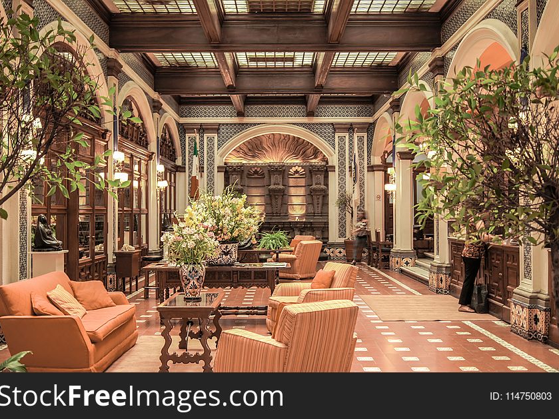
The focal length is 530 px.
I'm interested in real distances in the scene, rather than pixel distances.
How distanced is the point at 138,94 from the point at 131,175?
1770mm

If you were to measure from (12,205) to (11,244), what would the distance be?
0.47 m

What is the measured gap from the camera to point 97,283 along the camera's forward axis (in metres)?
5.80

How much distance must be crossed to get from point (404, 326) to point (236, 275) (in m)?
2.27

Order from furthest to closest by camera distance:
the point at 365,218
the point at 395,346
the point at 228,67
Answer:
the point at 365,218
the point at 228,67
the point at 395,346

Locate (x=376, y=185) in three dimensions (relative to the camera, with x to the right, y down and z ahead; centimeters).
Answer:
(294, -73, 1625)

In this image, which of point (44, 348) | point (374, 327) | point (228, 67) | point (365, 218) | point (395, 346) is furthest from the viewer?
point (365, 218)

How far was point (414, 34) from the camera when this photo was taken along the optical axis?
31.4 feet

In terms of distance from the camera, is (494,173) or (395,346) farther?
(395,346)

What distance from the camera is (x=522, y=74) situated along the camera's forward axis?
2.19 m

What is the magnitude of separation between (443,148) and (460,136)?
90mm

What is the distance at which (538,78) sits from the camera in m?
2.11

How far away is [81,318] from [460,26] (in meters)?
7.11

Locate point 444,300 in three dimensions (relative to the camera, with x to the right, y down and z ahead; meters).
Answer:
(2.78, 1.53, 9.02)

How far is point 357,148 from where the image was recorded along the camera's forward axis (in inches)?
643

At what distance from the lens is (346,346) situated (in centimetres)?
355

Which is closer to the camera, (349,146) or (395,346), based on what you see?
(395,346)

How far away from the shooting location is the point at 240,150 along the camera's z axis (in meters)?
16.9

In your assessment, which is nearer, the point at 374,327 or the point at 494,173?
the point at 494,173

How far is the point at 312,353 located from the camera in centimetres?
340

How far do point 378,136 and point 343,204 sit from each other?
230 cm

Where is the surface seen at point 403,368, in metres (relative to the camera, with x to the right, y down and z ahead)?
(1.16, 1.49, 5.01)

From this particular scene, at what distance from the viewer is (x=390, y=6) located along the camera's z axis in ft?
29.7
